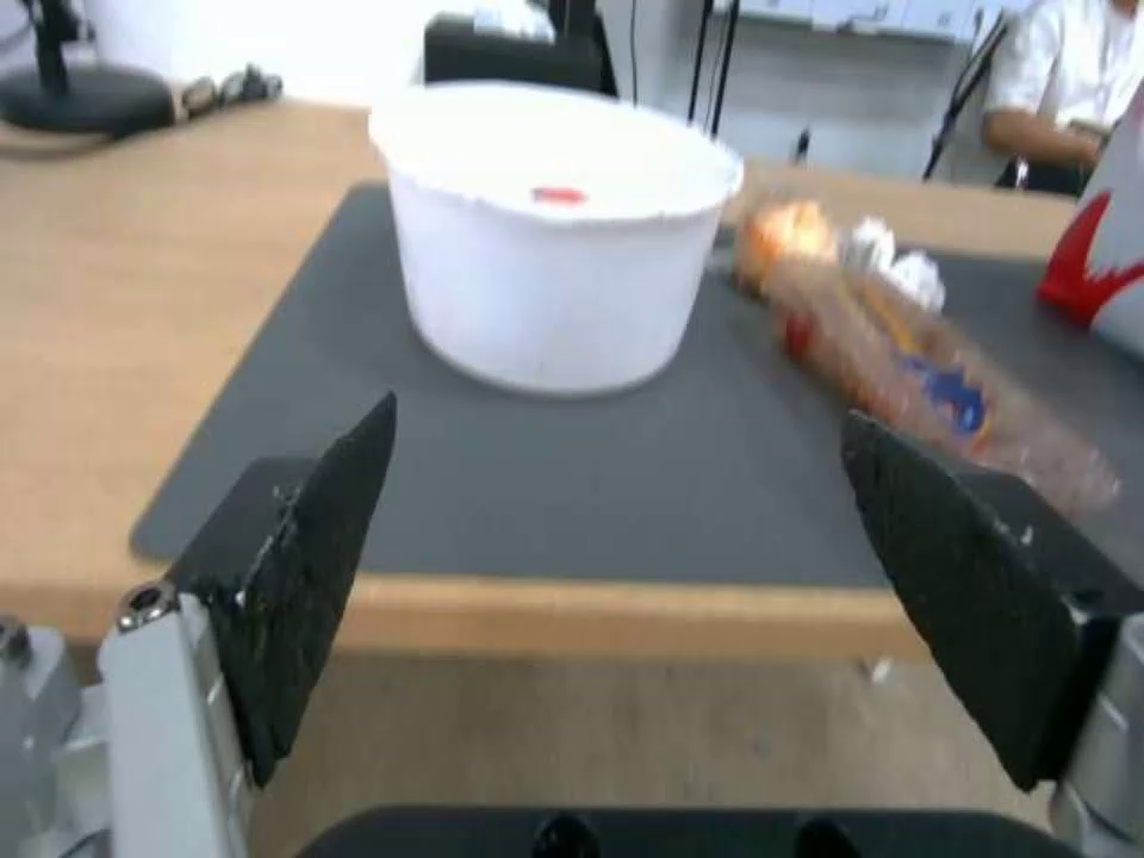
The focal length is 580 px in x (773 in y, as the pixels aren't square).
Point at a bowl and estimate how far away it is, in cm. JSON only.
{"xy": [555, 234], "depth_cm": 29.4}
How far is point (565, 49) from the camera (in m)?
0.658
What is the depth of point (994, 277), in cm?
59.2
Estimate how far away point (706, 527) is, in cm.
29.3
